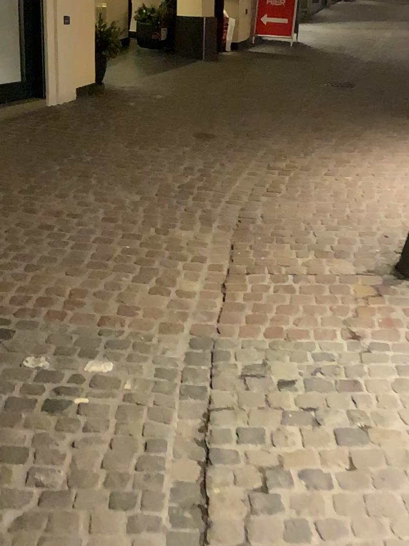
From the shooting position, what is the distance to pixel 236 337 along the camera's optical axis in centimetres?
308

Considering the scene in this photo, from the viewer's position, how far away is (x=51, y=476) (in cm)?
223

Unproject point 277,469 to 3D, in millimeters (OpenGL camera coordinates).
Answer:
(210, -556, -2306)

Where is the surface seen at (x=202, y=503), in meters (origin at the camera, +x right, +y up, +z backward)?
(0.00, -0.61, -2.17)

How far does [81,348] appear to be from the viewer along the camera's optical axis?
115 inches

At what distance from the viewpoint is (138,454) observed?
2353mm

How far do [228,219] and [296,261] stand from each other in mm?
673

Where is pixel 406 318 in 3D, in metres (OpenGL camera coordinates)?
(0.81, -0.18, -3.21)

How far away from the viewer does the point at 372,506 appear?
2144mm

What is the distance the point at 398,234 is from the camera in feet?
13.7

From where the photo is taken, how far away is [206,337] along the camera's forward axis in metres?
3.07

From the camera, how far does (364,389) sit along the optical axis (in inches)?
107

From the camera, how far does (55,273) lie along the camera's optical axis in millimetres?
3572
